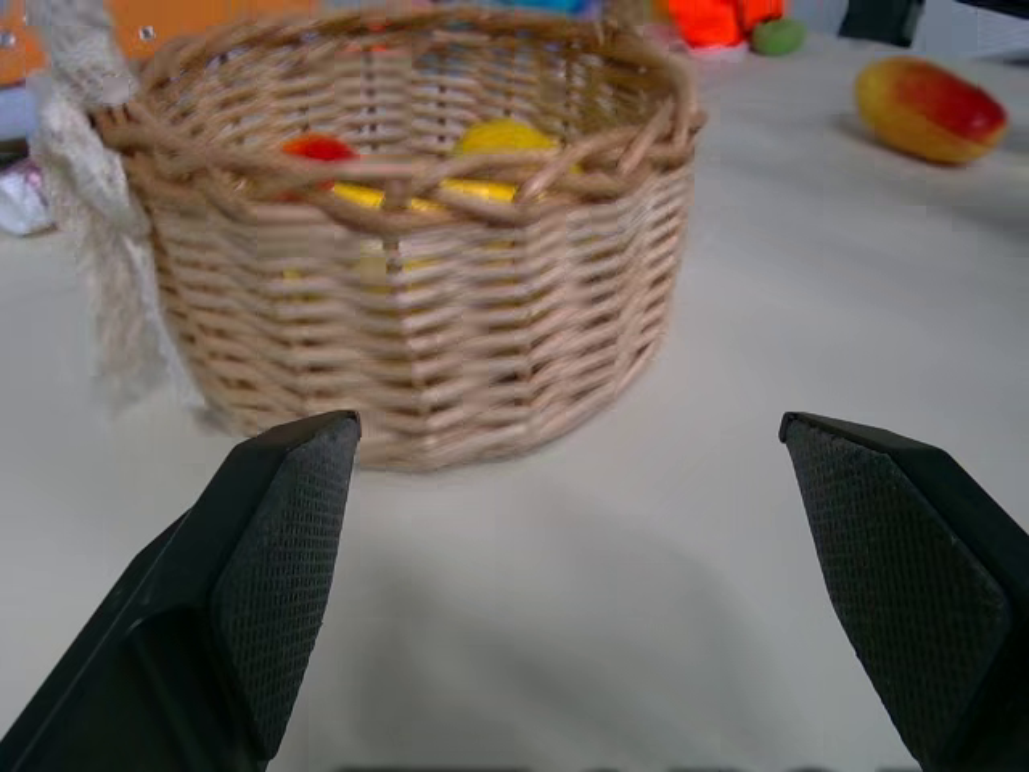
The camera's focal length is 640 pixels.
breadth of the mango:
6.0 cm.
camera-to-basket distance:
16.7 cm.
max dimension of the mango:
10.2 cm.
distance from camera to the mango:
40.0 cm.
